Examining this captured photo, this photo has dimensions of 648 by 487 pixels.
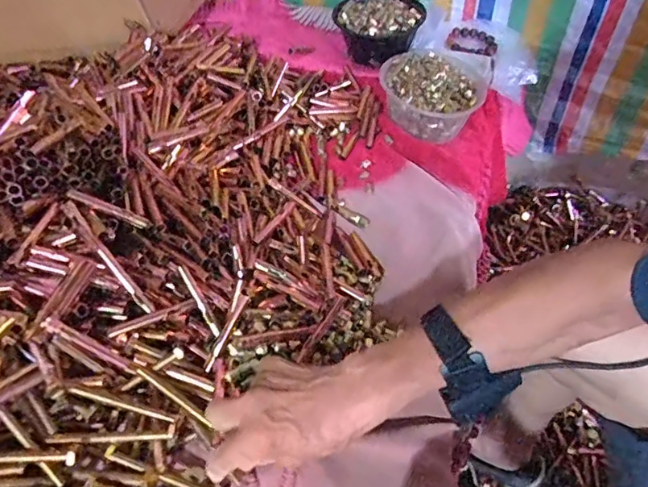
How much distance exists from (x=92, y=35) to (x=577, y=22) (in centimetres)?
85.5

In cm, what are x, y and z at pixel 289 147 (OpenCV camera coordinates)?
(-5.0, -14.1, 73.8)

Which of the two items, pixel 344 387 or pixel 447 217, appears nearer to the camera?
pixel 344 387

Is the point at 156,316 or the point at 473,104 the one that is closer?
the point at 156,316

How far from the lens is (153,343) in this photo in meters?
0.524

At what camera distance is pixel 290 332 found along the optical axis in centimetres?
53.0

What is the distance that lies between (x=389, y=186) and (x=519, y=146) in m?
0.479

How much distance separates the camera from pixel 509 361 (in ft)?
1.303

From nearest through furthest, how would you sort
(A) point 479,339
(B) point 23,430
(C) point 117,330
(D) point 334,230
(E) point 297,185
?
1. (A) point 479,339
2. (B) point 23,430
3. (C) point 117,330
4. (D) point 334,230
5. (E) point 297,185

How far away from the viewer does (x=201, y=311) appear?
1.790ft

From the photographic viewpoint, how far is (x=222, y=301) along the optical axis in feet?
1.814

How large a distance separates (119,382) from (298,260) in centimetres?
21.1

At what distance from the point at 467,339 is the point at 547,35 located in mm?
773

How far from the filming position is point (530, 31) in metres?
0.918

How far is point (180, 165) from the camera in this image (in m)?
0.636

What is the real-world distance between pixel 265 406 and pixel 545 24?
858 mm

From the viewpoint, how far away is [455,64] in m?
0.796

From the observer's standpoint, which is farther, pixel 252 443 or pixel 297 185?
pixel 297 185

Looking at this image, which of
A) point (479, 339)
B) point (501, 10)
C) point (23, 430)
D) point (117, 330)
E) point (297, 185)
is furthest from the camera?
point (501, 10)

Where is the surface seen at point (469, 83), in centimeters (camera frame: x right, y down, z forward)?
(23.5, -25.7, 78.2)

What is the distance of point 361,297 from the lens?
22.41 inches

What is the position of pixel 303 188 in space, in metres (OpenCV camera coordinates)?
(-0.027, -0.079, 0.714)

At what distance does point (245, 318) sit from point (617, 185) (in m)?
1.128
